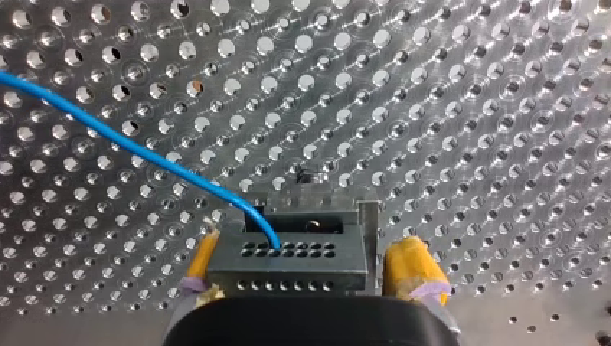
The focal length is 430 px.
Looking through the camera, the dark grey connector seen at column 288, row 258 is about 12 cm away.
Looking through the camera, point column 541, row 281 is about 29 cm away.
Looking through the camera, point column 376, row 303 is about 9 cm away.
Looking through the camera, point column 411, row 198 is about 26 cm away.
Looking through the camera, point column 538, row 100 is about 24 cm away.
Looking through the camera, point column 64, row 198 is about 27 cm away.
